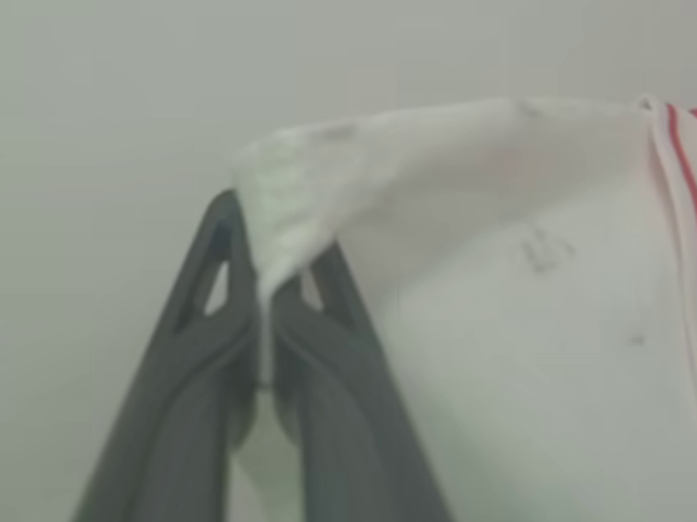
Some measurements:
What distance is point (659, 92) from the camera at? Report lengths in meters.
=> Approximately 0.33 meters
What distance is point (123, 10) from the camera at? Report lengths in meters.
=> Approximately 0.30 meters
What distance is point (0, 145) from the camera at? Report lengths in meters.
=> Approximately 0.32 meters
